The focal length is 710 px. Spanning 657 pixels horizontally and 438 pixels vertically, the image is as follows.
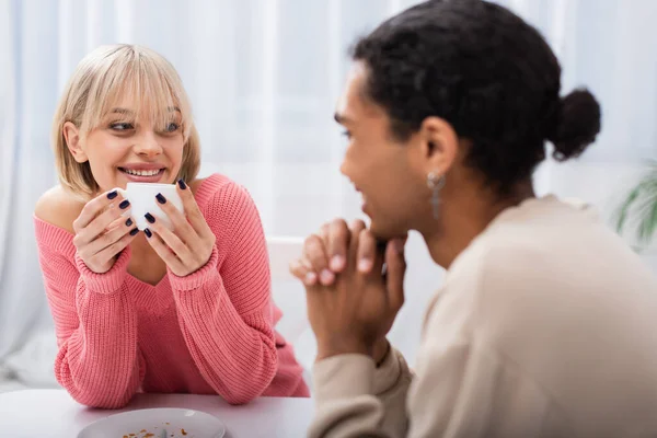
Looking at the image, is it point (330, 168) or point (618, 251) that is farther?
point (330, 168)

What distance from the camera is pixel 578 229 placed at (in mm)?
832

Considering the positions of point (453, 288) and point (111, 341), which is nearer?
point (453, 288)

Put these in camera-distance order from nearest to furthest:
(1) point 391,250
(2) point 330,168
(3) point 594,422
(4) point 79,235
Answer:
(3) point 594,422
(1) point 391,250
(4) point 79,235
(2) point 330,168

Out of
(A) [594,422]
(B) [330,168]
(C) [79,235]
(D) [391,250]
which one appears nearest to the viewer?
(A) [594,422]

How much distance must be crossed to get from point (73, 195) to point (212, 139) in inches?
54.7

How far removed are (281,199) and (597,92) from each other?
1.31m

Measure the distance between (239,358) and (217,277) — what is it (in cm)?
17

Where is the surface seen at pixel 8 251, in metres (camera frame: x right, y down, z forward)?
(-1.41, 0.14, 3.12)

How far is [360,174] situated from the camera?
94 cm

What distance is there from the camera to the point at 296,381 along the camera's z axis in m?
1.65

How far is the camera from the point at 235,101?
2918 millimetres

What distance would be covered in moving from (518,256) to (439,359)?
0.46ft

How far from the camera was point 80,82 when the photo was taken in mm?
1471

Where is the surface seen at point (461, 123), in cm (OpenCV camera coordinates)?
(16, -12, 86)

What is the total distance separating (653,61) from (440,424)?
2432mm

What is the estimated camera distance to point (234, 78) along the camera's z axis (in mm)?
2906

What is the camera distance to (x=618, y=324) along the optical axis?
748 millimetres

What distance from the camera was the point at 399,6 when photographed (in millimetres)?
2725

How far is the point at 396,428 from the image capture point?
1012 mm

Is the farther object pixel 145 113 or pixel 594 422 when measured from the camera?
pixel 145 113

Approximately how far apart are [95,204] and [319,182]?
1636mm

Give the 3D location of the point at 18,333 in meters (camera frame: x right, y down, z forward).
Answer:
(-1.33, 0.49, 3.04)
